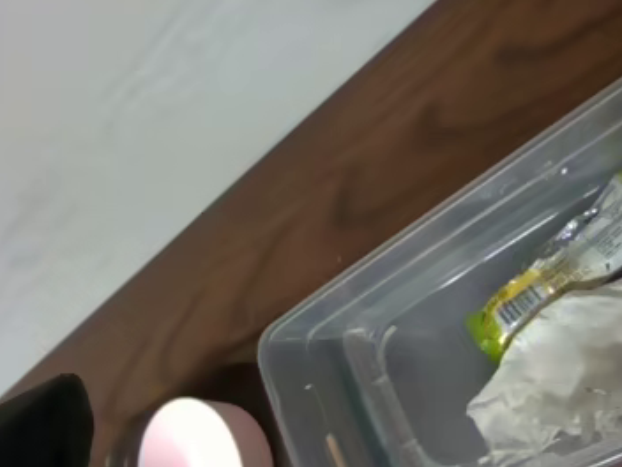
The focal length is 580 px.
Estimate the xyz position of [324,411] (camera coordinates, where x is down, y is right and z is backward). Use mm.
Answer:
(118, 10, -385)

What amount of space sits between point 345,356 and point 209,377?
156 mm

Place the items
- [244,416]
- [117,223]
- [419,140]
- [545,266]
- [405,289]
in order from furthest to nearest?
[117,223] > [244,416] > [419,140] > [405,289] > [545,266]

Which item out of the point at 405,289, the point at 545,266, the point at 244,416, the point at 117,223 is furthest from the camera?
the point at 117,223

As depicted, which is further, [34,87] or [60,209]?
[60,209]

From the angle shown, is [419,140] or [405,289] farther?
[419,140]

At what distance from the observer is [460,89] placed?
0.384 m

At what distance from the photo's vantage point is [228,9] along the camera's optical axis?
0.349 m

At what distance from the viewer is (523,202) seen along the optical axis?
0.312 m

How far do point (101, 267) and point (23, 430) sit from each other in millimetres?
502

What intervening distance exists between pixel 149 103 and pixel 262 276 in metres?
0.167

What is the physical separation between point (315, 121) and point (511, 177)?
8.83 inches

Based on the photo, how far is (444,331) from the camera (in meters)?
0.375

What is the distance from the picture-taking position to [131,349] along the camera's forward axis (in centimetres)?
58.6

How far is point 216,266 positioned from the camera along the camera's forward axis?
521 millimetres

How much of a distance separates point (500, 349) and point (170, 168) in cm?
28.9

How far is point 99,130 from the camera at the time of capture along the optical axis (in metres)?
0.401

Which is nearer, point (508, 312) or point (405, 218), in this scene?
point (508, 312)

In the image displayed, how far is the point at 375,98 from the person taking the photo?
16.85 inches

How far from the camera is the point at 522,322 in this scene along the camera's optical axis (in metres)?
0.306

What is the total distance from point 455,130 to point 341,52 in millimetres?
103

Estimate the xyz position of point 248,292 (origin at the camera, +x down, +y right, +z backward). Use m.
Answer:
(0.050, -0.051, -0.494)

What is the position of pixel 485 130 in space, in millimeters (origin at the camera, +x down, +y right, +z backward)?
(-69, 116, -370)
